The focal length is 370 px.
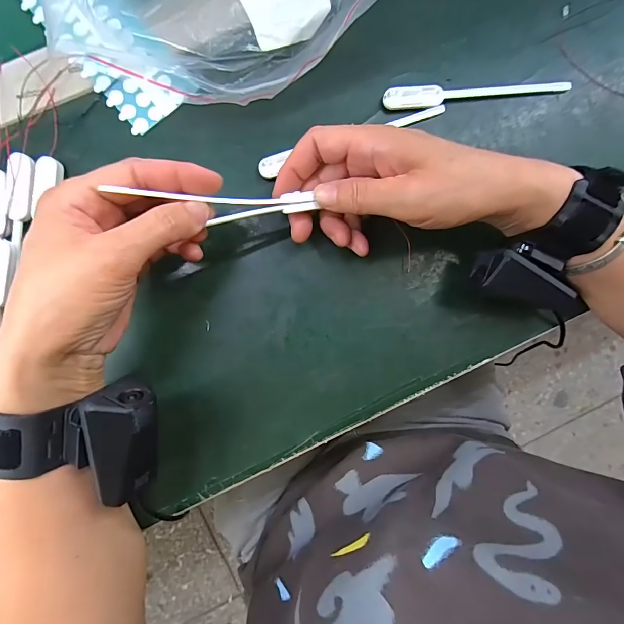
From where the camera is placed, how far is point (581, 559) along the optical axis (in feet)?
0.645

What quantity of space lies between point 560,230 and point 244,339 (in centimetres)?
21.7

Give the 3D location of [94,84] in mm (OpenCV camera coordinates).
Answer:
(-156, -163, 265)

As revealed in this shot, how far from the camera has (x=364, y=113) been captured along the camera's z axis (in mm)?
278

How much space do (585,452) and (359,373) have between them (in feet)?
3.625

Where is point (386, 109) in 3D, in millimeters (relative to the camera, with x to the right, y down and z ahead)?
(56, -152, 278)

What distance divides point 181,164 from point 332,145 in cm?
8.8

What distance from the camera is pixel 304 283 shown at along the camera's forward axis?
0.274m

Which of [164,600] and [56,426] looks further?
[164,600]

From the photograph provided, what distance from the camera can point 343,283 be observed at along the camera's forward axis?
27.4 cm

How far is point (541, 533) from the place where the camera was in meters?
0.217

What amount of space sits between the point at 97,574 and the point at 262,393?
142 mm

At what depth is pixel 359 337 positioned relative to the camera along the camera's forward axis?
27.4cm

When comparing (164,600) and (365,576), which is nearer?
(365,576)

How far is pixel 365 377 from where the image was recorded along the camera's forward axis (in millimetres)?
276

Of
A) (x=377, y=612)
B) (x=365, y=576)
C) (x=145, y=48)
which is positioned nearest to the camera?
(x=377, y=612)

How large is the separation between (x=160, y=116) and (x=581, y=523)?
0.378 metres

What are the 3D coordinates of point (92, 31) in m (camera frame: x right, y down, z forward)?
(-0.156, -0.200, 0.264)

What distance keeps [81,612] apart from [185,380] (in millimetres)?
140

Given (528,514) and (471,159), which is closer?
(471,159)

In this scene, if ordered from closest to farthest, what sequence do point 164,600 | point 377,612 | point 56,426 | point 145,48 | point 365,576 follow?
point 56,426
point 377,612
point 365,576
point 145,48
point 164,600

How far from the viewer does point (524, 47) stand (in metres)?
0.289

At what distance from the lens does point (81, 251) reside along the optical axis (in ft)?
0.580
